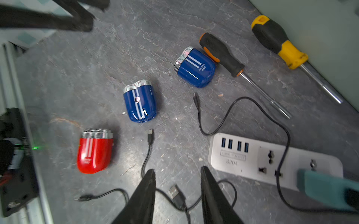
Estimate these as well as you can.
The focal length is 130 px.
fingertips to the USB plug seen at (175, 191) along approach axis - 6.4 centimeters
